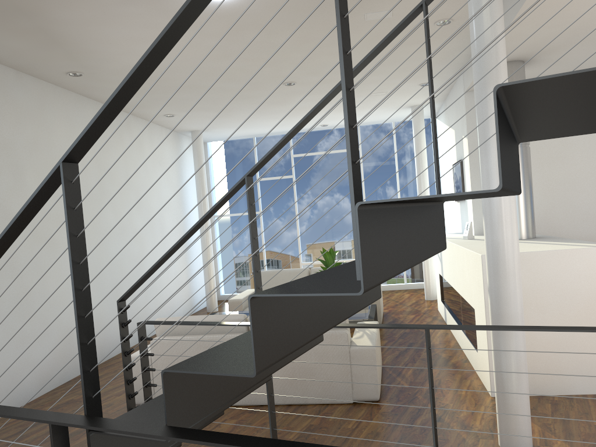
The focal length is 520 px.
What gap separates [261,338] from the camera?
108 centimetres

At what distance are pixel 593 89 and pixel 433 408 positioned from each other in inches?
52.5

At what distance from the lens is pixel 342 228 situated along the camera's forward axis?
7.58 metres

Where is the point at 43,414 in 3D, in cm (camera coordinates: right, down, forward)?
(-63, 44, 129)

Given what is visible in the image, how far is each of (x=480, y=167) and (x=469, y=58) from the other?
8.24 ft

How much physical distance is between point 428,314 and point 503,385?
3.25 metres

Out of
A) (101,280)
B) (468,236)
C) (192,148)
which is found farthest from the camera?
(192,148)

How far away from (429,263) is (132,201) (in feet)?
11.7

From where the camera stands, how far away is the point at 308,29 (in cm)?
347

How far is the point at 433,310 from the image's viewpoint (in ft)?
18.8

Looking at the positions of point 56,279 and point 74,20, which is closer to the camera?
point 74,20

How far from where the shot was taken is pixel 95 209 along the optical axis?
470 centimetres

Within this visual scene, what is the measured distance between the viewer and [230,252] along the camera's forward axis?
7864 mm

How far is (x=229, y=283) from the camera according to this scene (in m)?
7.89

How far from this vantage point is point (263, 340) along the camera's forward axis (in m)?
1.09

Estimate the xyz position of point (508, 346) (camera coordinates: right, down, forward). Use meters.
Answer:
(0.96, 0.49, 2.34)

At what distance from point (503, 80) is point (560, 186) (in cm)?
271

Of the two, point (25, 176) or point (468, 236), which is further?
point (468, 236)

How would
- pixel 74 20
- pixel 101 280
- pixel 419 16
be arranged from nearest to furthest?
pixel 74 20
pixel 419 16
pixel 101 280

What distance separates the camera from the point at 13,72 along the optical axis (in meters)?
3.77

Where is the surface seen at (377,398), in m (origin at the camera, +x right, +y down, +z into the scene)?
(0.48, 0.97, 3.09)

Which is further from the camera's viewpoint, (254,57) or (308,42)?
(254,57)

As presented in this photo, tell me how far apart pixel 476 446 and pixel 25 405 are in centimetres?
298
